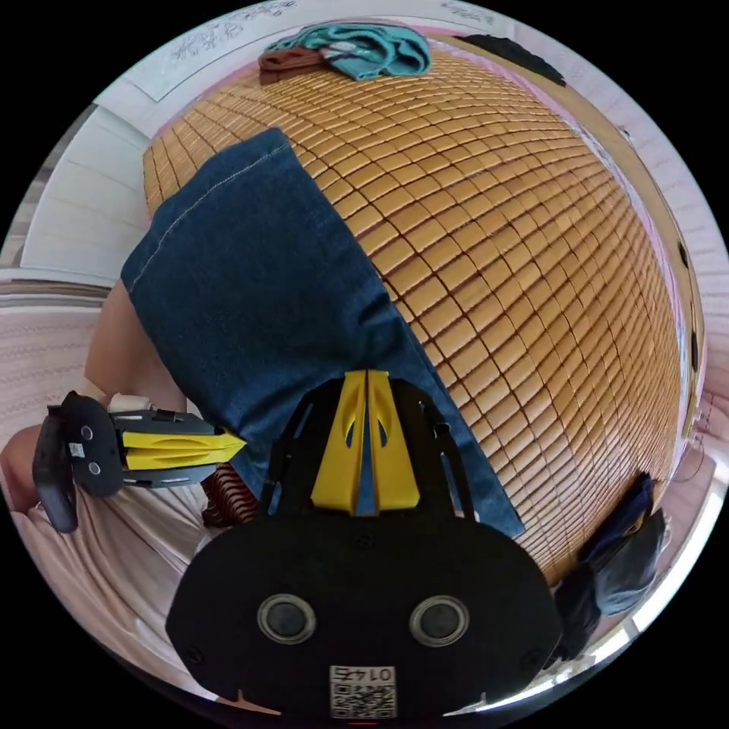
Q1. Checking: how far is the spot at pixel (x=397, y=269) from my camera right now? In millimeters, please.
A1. Roughly 178 millimeters.

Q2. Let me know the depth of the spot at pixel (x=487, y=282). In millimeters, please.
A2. Looks like 174 millimeters.

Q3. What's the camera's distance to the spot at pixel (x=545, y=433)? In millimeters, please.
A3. It's about 181 millimeters away.

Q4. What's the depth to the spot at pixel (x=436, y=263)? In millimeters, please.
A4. Looks like 175 millimeters.

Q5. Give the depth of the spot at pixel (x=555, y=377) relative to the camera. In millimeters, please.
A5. Depth: 176 millimeters.

